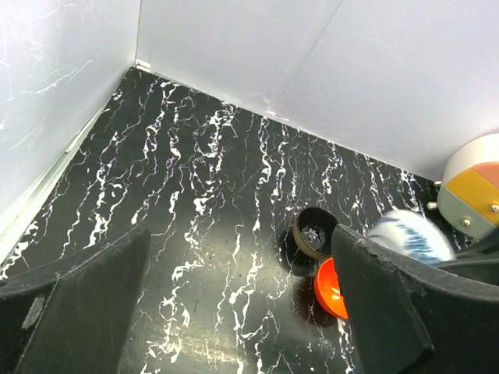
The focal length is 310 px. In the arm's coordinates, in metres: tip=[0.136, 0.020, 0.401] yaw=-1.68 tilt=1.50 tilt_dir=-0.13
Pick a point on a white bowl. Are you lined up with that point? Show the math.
White bowl: at (402, 231)
Where the gripper would land if it went straight down: (147, 347)
Error right in the picture ≈ 0.230 m
Error up in the picture ≈ 0.092 m
Picture right, in the arm's axes = (cos(yaw), sin(yaw)) = (cos(-1.68), sin(-1.68)) = (-0.109, -0.994)
Picture up, in the arm's axes = (-sin(yaw), cos(yaw)) = (0.994, -0.109)
Move = error right × picture right + error up × picture up = 0.230 × (-0.109, -0.994) + 0.092 × (0.994, -0.109) = (0.066, -0.239) m
New position = tip + move = (0.136, 0.020) + (0.066, -0.239) = (0.202, -0.219) m
Distance to move = √(0.066² + (-0.239)²) = 0.248 m
Lined up (within 0.02 m)? 0.248 ≥ 0.02, so no
